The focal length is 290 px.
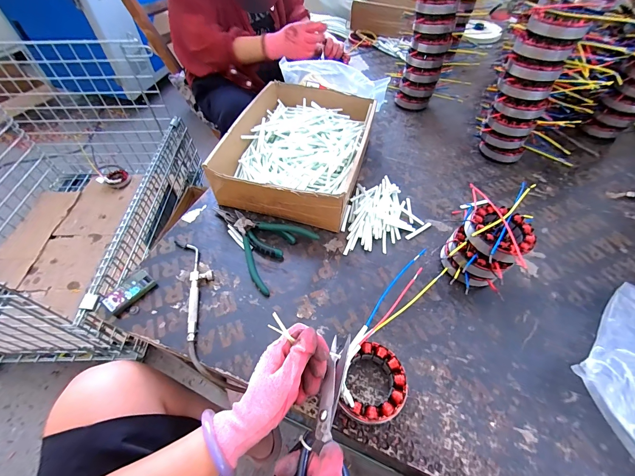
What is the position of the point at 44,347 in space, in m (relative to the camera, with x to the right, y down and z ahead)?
(-0.752, 0.302, 0.807)

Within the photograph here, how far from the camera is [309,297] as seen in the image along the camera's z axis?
436mm

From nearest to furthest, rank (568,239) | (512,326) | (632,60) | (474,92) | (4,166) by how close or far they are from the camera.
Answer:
(512,326)
(568,239)
(632,60)
(474,92)
(4,166)

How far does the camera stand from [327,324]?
0.41m

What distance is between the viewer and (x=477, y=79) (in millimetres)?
891

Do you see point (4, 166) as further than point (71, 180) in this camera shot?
No

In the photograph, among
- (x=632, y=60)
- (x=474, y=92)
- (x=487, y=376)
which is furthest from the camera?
(x=474, y=92)

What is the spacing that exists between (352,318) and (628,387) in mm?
308

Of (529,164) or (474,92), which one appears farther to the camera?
(474,92)

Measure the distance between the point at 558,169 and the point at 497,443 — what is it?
22.40 inches

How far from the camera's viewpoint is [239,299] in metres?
0.43

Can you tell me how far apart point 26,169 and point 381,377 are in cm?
148.4

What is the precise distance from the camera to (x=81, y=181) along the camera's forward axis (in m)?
1.22

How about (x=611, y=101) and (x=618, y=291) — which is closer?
(x=618, y=291)

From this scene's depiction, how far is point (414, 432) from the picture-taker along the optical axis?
1.100ft

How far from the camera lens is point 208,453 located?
28.3cm

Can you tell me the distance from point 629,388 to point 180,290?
1.849 ft

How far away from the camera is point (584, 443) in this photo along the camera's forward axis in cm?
33.0

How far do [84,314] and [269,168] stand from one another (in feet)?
1.65

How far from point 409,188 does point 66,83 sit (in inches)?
44.14

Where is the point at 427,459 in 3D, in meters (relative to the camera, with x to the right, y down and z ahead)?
(0.120, 0.242, 0.320)

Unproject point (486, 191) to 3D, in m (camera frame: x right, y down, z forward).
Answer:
(0.338, -0.093, 0.588)

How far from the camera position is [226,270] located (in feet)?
1.51
